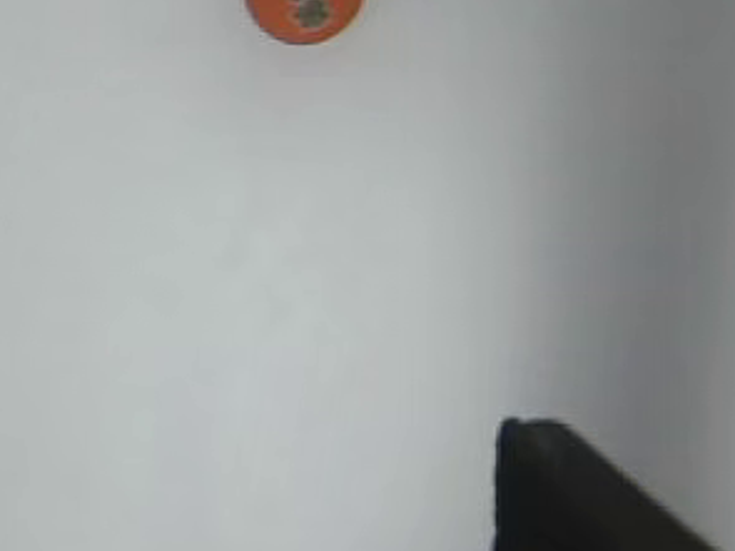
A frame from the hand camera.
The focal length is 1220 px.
If I'm looking through this camera, how far away is the spot at (422, 168)? Answer: 299mm
How far is the spot at (434, 103) from where the picture was taken? Answer: 294mm
Camera distance of the spot at (272, 208)? Answer: 302mm
How far apart are the spot at (21, 340) and the spot at (80, 81) in real space, point to point? Answer: 71mm
Measure how far the spot at (422, 168) and the spot at (434, 103) are from each other. Answer: 16mm
What's the depth to the spot at (21, 340)? Answer: 313mm
